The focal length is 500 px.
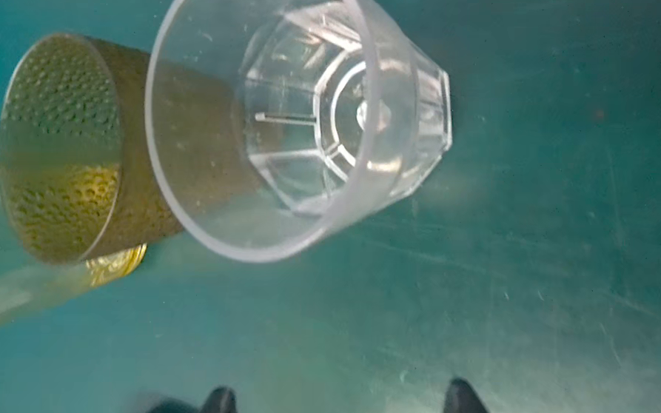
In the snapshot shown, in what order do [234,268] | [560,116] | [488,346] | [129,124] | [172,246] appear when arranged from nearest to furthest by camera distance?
[129,124]
[560,116]
[488,346]
[234,268]
[172,246]

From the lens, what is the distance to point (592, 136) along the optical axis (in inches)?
6.74

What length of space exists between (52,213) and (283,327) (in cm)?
11.4

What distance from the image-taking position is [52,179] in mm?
187

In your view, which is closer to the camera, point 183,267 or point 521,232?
point 521,232

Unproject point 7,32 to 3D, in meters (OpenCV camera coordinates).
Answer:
(-0.246, -0.124, 0.364)

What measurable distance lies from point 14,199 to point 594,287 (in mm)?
212

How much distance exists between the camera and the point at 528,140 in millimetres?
182

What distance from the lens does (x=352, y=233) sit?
0.735ft

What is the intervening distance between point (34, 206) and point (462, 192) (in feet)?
0.54

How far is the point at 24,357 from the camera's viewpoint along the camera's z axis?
37.4cm

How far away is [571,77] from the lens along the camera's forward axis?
17.2cm

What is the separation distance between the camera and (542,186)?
181 mm

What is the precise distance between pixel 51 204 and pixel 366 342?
0.14 meters

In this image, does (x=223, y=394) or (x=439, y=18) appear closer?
(x=223, y=394)

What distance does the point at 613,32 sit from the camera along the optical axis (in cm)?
16.4

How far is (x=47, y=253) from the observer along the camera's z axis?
0.590ft

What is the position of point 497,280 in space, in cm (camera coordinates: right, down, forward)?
(6.3, 2.4, 19.4)

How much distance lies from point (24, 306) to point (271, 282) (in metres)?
0.12

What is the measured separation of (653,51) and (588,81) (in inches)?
0.83

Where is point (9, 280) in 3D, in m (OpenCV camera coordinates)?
(-0.144, 0.030, 0.230)

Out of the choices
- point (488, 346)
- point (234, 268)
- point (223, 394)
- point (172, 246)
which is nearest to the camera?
point (223, 394)

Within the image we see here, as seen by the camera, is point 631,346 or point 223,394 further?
point 631,346
